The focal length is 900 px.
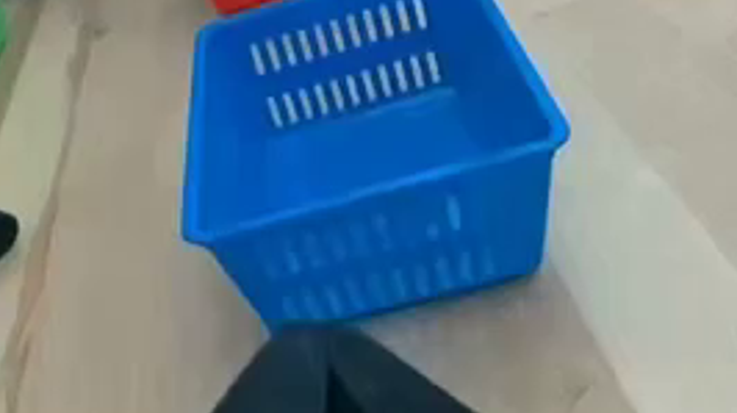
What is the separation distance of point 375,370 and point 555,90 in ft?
1.001

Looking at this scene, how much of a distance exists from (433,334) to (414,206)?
0.162 feet

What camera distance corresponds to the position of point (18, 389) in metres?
0.308

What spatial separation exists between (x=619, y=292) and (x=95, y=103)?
1.013 ft

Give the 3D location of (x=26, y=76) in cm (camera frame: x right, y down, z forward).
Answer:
(-21.4, -8.2, 53.7)

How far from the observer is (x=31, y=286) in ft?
1.168

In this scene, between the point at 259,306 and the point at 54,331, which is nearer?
the point at 259,306

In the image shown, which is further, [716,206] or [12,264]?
[12,264]

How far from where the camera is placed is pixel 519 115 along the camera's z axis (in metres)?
0.295

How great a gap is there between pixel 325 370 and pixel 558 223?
0.772 feet

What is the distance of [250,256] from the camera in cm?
26.0

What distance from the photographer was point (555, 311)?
28.3 centimetres

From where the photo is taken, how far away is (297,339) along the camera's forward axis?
0.322 feet

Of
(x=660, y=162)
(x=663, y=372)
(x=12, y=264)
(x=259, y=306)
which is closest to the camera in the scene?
(x=663, y=372)

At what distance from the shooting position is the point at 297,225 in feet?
0.835

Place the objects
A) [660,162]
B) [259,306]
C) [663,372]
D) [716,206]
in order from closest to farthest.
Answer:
1. [663,372]
2. [259,306]
3. [716,206]
4. [660,162]

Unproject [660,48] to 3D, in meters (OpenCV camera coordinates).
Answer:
(0.117, -0.065, 0.387)

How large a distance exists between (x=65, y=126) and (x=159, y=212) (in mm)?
124

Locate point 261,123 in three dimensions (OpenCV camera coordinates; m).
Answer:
(-0.048, -0.036, 0.391)

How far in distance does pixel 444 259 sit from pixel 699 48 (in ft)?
0.557

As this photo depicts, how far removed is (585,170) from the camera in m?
0.334

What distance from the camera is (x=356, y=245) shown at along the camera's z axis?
0.869 feet

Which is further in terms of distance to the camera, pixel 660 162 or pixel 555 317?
pixel 660 162
